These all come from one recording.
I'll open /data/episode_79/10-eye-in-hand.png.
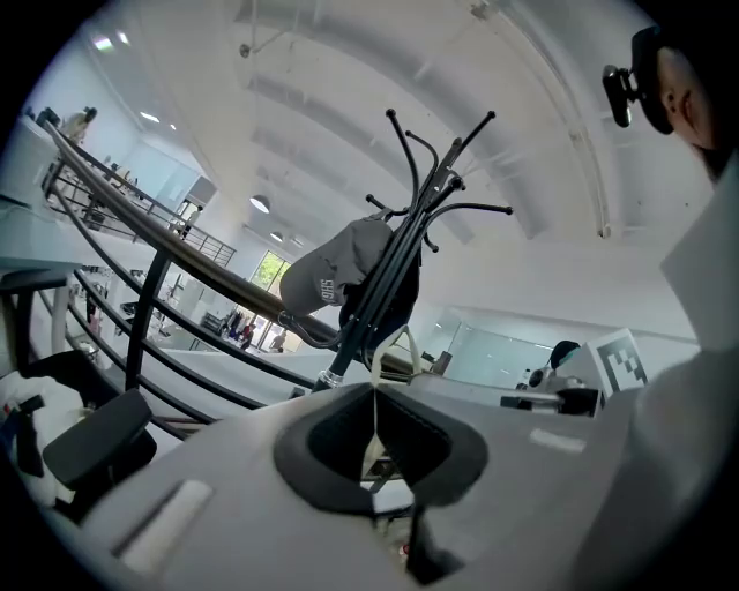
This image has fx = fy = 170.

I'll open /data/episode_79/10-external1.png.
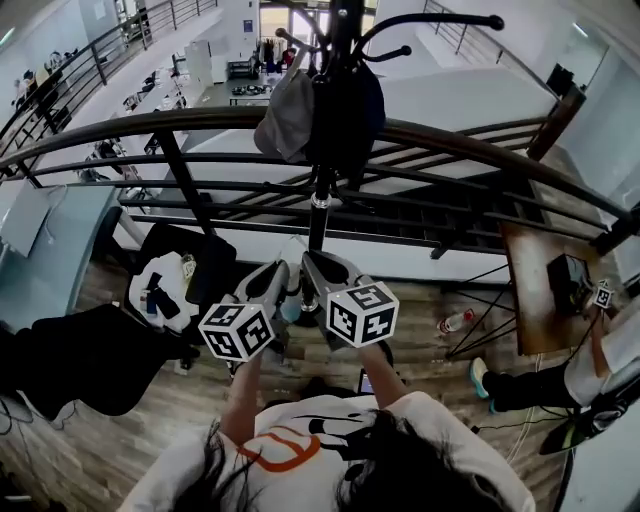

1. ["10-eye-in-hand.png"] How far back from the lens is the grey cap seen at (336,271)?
29.0 centimetres
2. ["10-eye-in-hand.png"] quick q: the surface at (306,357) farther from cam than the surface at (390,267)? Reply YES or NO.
YES
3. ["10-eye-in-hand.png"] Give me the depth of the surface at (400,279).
33.7 centimetres
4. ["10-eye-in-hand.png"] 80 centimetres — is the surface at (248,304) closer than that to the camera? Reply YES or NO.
YES
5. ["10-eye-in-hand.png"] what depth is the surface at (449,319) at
437.7 centimetres
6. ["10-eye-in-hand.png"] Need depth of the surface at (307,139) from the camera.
255.6 centimetres
